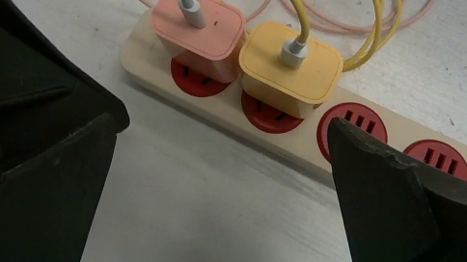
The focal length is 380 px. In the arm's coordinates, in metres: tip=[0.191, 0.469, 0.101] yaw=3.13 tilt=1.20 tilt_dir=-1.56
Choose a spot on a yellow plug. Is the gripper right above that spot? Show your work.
Yellow plug: pixel (291, 62)
Spot straight below the gripper: (233, 154)
Gap right in the image ≈ 0.029 m
Gap up in the image ≈ 0.026 m
Image right, in the arm's axes = (cos(yaw), sin(yaw)) = (cos(3.13), sin(3.13)) = (-1.000, 0.012)
Image up, in the arm's axes = (-sin(yaw), cos(yaw)) = (-0.012, -1.000)
Move = gap right · image right + gap up · image up = 0.029 · (-1.000, 0.012) + 0.026 · (-0.012, -1.000) = (-0.029, -0.026) m
New position = tip + move = (0.191, 0.469) + (-0.029, -0.026) = (0.162, 0.443) m
Distance to move = √((-0.029)² + (-0.026)²) = 0.039 m
Lined up (within 0.02 m)? 0.039 ≥ 0.02, so no
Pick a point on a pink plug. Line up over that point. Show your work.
Pink plug: pixel (199, 26)
Spot straight below the gripper: (233, 154)
Gap right in the image ≈ -0.011 m
Gap up in the image ≈ 0.046 m
Image right, in the arm's axes = (cos(yaw), sin(yaw)) = (cos(3.13), sin(3.13)) = (-1.000, 0.012)
Image up, in the arm's axes = (-sin(yaw), cos(yaw)) = (-0.012, -1.000)
Move = gap right · image right + gap up · image up = -0.011 · (-1.000, 0.012) + 0.046 · (-0.012, -1.000) = (0.010, -0.046) m
New position = tip + move = (0.191, 0.469) + (0.010, -0.046) = (0.201, 0.423) m
Distance to move = √(0.010² + (-0.046)²) = 0.047 m
Already lined up (within 0.02 m)? 0.047 ≥ 0.02, so no
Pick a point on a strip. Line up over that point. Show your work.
Strip: pixel (141, 52)
Spot straight below the gripper: (233, 154)
Gap right in the image ≈ -0.052 m
Gap up in the image ≈ 0.053 m
Image right, in the arm's axes = (cos(yaw), sin(yaw)) = (cos(3.13), sin(3.13)) = (-1.000, 0.012)
Image up, in the arm's axes = (-sin(yaw), cos(yaw)) = (-0.012, -1.000)
Move = gap right · image right + gap up · image up = -0.052 · (-1.000, 0.012) + 0.053 · (-0.012, -1.000) = (0.051, -0.054) m
New position = tip + move = (0.191, 0.469) + (0.051, -0.054) = (0.242, 0.415) m
Distance to move = √(0.051² + (-0.054)²) = 0.074 m
Already lined up (within 0.02 m)? 0.074 ≥ 0.02, so no
